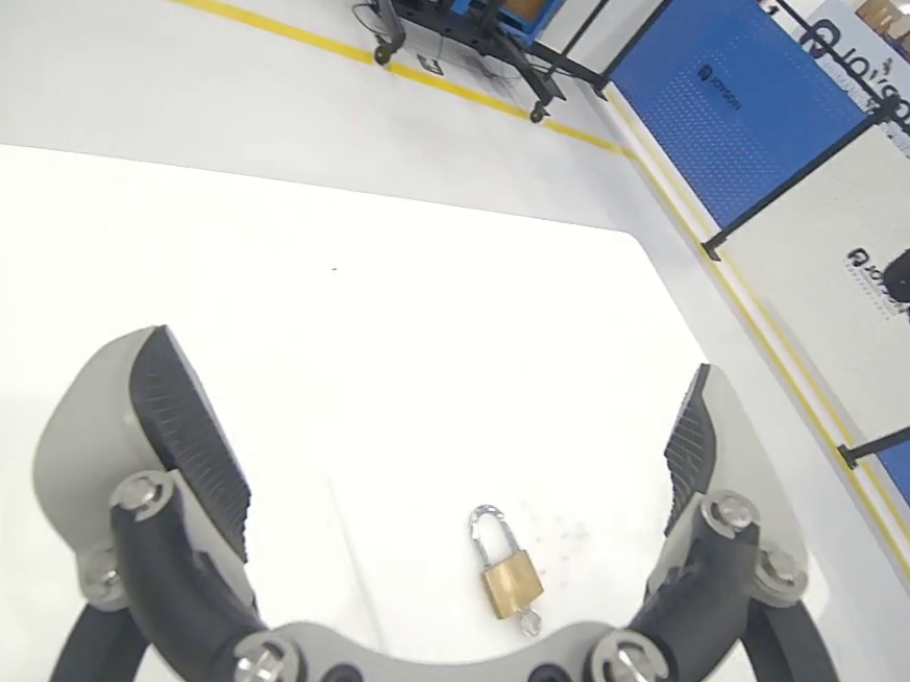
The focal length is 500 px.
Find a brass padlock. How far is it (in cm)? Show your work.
Position in the image: (511, 583)
Opposite edges: (482, 581), (530, 561)
Apparent span = sqrt((530 - 482)**2 + (581 - 561)**2) = 52 px
Actual span ~ 4.0 cm
Distance = focal length * actual span / apparent span = 500 * 4.0 / 52 = 38.5 cm
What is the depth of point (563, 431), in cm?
48.7
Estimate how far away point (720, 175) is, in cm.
304.1
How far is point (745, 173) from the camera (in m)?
2.93
